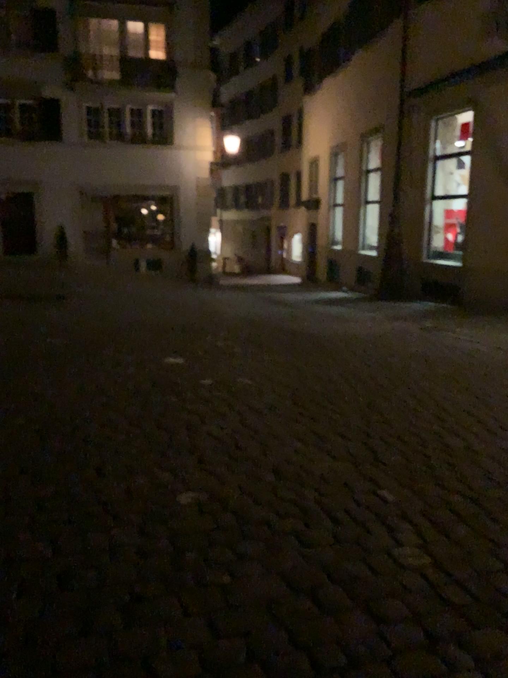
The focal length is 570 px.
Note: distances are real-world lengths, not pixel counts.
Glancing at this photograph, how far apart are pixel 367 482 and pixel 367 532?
0.52 m

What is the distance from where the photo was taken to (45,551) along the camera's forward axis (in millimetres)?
2322

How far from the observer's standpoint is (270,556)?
7.67ft

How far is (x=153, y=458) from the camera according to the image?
3279mm

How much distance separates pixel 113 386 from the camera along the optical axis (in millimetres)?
4656

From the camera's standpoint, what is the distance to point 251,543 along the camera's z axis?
2.43 metres

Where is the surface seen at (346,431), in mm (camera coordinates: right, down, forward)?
(633, 676, 3842)

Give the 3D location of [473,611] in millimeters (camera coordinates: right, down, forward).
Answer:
(792, 1004, 2039)

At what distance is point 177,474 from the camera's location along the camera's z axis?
308 centimetres

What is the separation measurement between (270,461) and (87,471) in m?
1.02

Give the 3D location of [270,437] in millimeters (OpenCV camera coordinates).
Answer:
(110, 685, 3695)

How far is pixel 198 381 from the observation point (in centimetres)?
491

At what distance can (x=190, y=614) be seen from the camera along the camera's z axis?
1983 millimetres

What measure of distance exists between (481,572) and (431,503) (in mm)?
580

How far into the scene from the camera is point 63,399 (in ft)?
14.0
